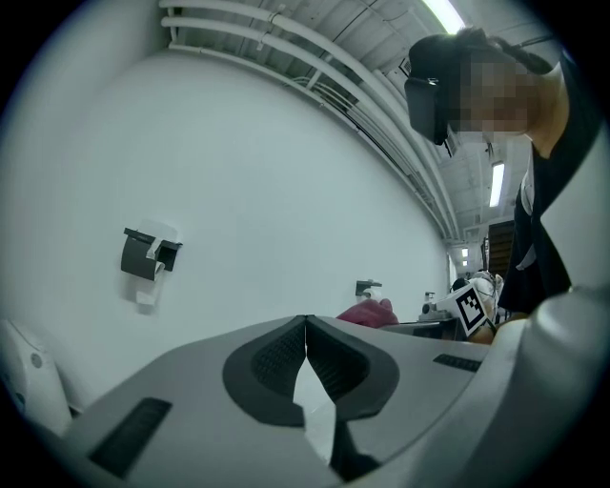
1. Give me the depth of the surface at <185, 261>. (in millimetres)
436mm or so.
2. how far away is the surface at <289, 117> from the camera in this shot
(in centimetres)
82.1cm or so.
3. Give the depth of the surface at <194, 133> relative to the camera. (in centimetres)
I'd estimate 49.0cm.
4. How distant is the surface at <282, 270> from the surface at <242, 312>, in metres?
0.244m or so.
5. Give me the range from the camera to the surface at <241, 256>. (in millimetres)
Roughly 552mm from the viewpoint.
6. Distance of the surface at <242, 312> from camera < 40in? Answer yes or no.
Yes.
